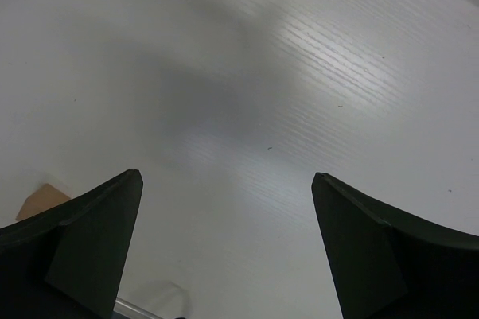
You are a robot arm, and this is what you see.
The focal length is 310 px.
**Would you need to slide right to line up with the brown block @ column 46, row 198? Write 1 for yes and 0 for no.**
0

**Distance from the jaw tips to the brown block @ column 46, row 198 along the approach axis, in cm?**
About 6.6 cm along the axis.

